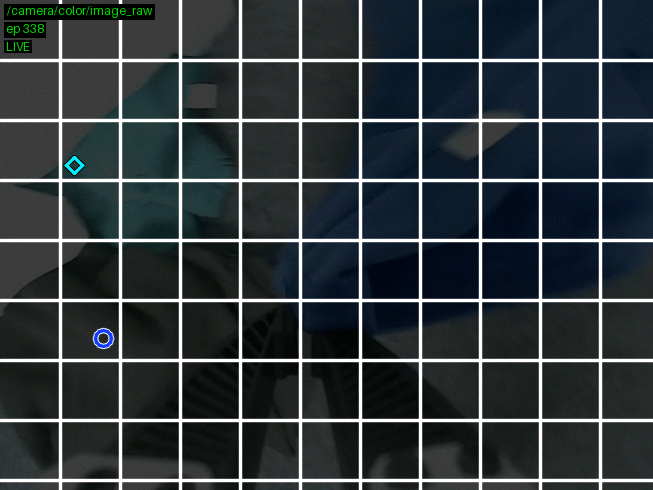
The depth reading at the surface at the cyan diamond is 9.8 inches.
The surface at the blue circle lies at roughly 9.3 inches from the camera.
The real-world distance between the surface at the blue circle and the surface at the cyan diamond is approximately 3.7 inches.
